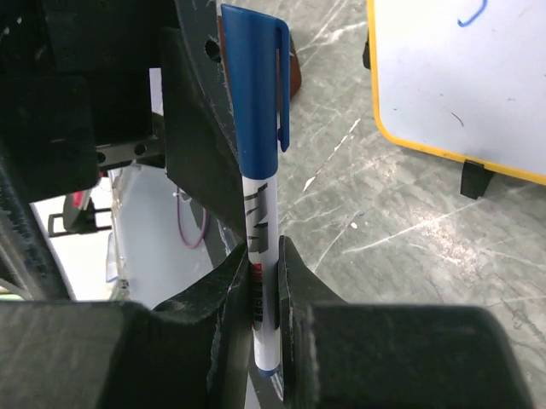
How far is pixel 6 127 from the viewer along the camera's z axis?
4.60 inches

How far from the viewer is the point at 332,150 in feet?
1.267

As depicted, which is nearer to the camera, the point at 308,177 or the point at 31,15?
the point at 31,15

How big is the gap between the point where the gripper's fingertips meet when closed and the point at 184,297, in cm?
6.8

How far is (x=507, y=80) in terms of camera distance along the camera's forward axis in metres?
0.202

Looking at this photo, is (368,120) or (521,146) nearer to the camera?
(521,146)

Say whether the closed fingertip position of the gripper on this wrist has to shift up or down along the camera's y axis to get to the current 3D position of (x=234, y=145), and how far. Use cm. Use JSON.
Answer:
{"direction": "up", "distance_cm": 3.9}

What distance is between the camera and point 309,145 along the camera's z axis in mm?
417

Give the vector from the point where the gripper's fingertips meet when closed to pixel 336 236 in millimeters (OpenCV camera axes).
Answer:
(68, 18, 217)

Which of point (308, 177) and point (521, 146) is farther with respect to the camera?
point (308, 177)

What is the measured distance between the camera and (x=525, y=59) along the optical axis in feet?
0.622

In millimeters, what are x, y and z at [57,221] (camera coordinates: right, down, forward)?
(-1313, 108, 1963)

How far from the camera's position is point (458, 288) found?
0.264m

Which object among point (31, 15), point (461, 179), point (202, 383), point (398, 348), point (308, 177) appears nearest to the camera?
point (398, 348)

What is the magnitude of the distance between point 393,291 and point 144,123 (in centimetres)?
25.3

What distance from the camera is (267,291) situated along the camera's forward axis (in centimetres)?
11.2

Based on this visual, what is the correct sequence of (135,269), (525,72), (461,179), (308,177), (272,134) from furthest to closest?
(135,269), (308,177), (461,179), (525,72), (272,134)

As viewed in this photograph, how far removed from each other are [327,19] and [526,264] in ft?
1.157

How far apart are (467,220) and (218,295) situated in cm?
24.4

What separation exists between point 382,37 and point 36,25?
0.231 m

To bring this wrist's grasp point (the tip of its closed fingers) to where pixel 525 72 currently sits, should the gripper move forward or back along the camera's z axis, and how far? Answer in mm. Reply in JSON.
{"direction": "forward", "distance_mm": 44}

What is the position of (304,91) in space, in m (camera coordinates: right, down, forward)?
(0.033, -0.145, 0.435)

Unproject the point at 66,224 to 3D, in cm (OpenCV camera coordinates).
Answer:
(-116.1, 11.9, 181.3)

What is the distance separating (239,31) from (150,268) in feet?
2.545

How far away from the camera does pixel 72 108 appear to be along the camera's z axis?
12.8 centimetres

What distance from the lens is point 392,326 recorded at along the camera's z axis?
3.3cm

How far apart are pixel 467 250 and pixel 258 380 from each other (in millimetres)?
309
